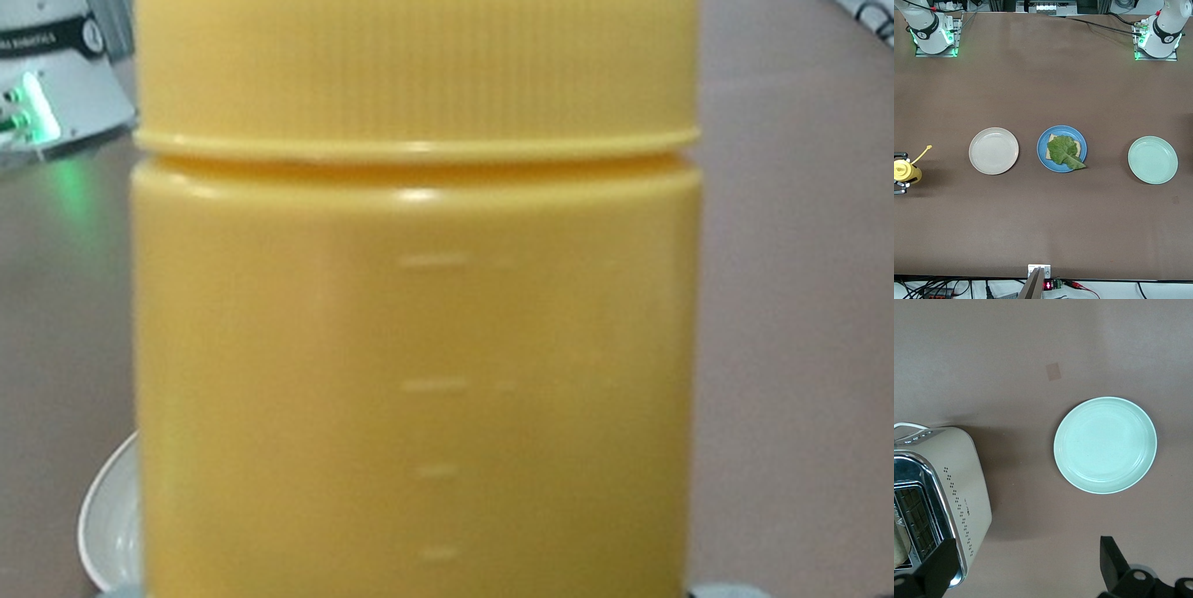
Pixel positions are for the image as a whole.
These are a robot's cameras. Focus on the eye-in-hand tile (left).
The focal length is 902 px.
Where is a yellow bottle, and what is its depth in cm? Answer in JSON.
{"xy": [414, 294], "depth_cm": 7.6}
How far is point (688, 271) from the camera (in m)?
0.09
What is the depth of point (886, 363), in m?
0.46
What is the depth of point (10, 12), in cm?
104.6
